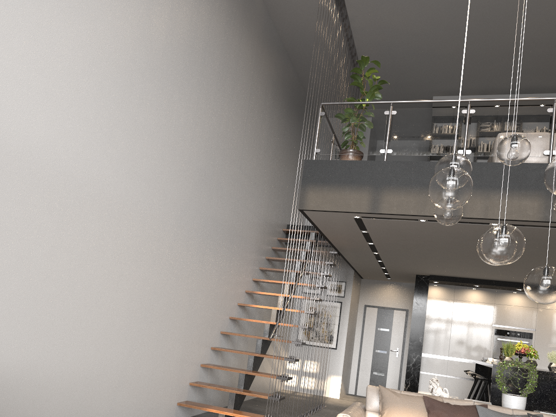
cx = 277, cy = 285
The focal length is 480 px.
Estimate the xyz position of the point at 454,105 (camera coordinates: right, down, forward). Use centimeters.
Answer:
(327, -333, 879)

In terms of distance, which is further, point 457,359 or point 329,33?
point 457,359

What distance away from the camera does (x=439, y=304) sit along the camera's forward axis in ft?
30.9

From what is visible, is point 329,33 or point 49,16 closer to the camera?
point 49,16

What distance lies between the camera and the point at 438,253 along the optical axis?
7019mm

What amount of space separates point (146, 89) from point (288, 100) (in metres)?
4.47

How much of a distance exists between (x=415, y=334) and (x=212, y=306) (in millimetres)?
4599

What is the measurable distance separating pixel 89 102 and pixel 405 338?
27.8ft

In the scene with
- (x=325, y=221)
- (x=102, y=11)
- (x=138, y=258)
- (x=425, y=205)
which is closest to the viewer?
(x=102, y=11)

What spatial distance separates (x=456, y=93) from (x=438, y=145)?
14.3 feet

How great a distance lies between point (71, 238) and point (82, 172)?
0.53 metres

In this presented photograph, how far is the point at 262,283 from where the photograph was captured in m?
8.10

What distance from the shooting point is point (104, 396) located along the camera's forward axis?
14.3 feet

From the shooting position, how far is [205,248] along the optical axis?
597cm

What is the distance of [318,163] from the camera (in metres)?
5.52

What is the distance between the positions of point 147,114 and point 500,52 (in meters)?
5.89

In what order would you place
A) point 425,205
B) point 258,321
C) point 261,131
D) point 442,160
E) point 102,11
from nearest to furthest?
point 442,160 → point 102,11 → point 425,205 → point 258,321 → point 261,131

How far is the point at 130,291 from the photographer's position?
15.0 feet

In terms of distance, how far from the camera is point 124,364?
4.58 m

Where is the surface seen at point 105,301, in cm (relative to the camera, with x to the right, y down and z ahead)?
(-154, 14, 423)

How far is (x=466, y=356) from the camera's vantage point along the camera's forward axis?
9171mm

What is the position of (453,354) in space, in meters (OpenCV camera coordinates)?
(3.40, 1.34, 9.24)

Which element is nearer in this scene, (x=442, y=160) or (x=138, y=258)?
(x=442, y=160)
